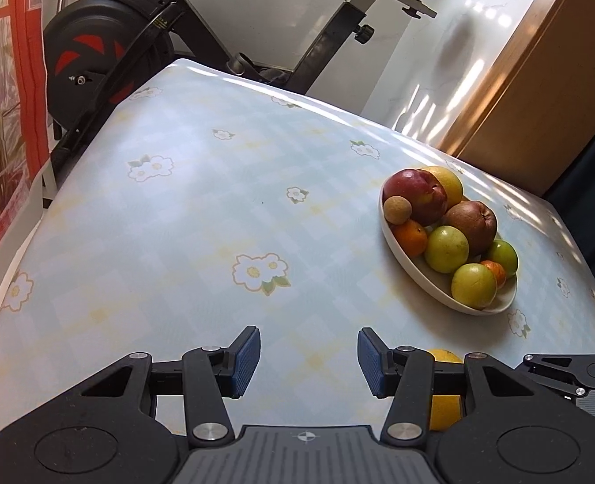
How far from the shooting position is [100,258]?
0.667ft

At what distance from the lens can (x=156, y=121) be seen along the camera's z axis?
326 millimetres

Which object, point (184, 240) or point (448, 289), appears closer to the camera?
point (184, 240)

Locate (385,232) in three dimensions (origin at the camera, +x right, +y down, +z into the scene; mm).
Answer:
(79, -9, 292)

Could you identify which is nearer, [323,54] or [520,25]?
[520,25]

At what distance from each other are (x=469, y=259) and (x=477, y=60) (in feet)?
1.632

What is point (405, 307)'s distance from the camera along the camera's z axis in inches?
10.38

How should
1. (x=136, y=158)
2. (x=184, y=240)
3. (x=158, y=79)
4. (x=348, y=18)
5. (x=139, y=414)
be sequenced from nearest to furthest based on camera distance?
1. (x=139, y=414)
2. (x=184, y=240)
3. (x=136, y=158)
4. (x=158, y=79)
5. (x=348, y=18)

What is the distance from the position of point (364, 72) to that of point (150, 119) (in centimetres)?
94.1

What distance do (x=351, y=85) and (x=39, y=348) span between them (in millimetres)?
1175

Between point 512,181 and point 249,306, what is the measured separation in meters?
0.679

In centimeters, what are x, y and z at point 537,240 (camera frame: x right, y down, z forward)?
(40.6, -0.7, 45.4)

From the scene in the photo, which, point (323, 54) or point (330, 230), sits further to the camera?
point (323, 54)

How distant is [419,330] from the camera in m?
0.252

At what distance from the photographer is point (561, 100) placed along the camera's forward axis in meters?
0.457

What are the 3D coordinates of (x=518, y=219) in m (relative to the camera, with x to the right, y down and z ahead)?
(0.378, -0.043, 0.477)

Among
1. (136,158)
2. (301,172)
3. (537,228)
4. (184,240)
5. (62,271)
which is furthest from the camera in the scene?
(537,228)

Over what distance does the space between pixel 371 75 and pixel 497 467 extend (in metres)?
1.212

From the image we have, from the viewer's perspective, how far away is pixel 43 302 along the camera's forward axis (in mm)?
167

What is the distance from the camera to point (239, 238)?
0.256 meters

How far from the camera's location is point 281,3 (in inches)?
33.34

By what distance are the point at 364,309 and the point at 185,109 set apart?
0.300 metres

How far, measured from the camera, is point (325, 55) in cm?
73.0
